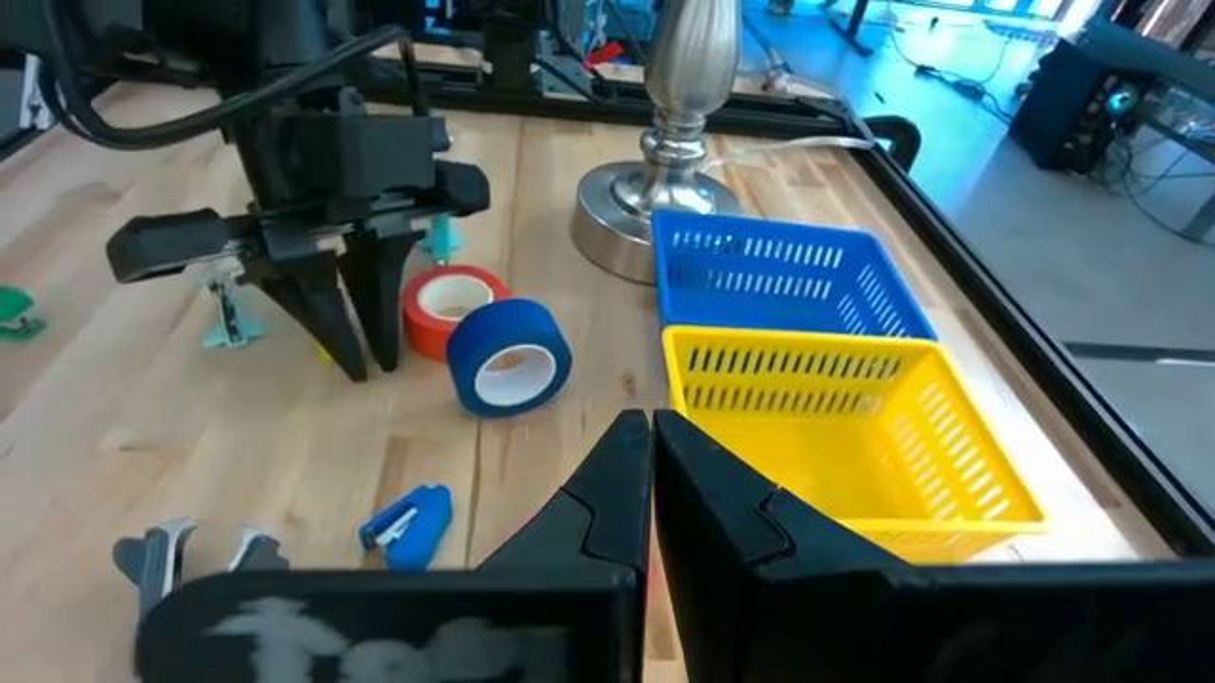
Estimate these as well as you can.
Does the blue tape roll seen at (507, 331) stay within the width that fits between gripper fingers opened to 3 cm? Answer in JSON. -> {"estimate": false}
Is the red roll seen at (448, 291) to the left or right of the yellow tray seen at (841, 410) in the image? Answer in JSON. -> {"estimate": "left"}
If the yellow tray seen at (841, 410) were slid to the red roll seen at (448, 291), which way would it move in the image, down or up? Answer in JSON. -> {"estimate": "up"}
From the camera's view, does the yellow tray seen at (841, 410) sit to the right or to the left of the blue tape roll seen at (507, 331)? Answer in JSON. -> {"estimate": "right"}
